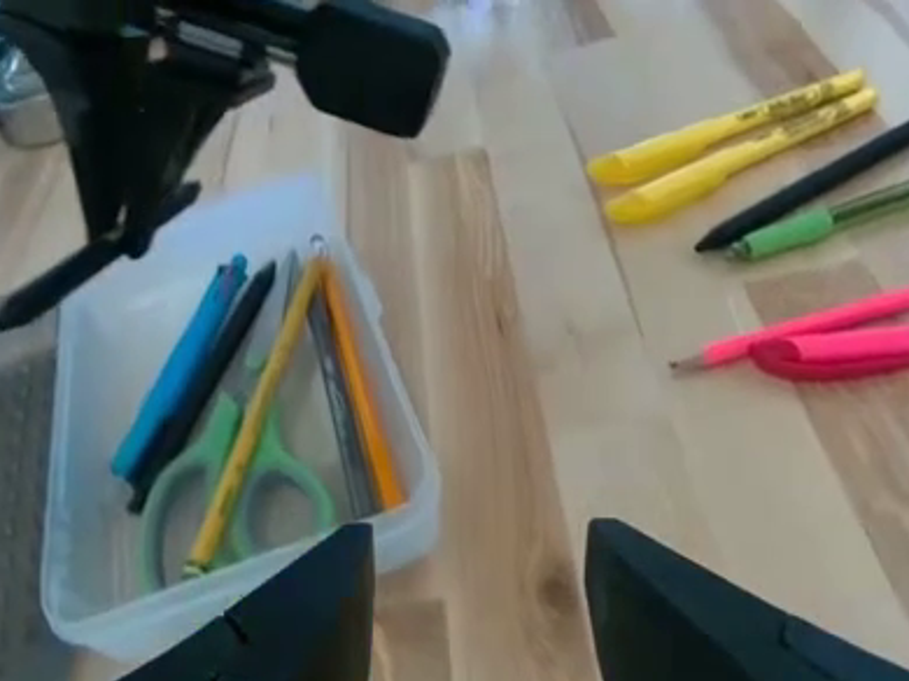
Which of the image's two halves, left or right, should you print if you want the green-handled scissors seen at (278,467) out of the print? right
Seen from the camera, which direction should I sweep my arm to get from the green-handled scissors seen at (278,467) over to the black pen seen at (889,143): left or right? right
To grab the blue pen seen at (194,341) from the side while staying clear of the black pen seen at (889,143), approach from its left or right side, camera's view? left
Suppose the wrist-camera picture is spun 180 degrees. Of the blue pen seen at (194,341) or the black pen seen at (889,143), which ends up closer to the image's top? the blue pen
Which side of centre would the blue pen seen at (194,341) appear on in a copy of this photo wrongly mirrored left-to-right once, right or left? right
